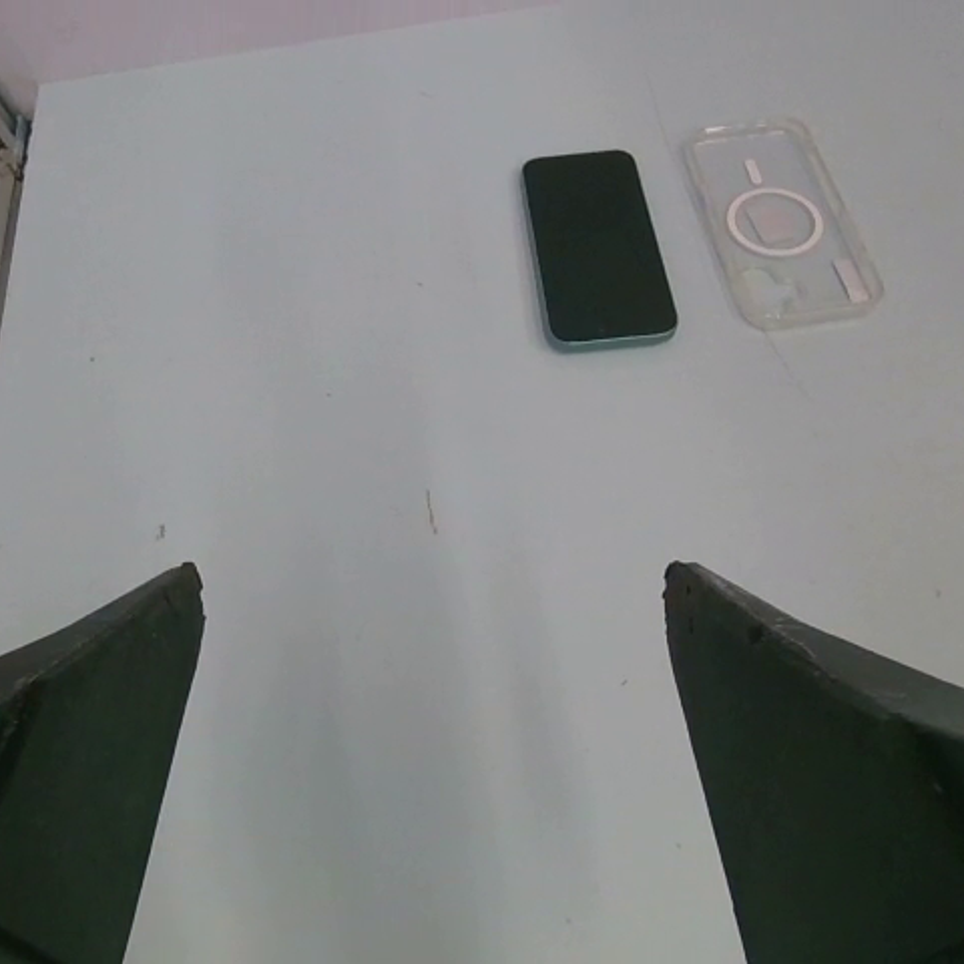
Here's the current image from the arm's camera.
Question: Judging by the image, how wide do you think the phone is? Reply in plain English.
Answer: The phone: about 6.9 centimetres.

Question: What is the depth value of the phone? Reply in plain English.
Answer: About 43.7 centimetres.

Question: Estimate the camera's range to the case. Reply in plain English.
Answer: It's 44.9 centimetres away.

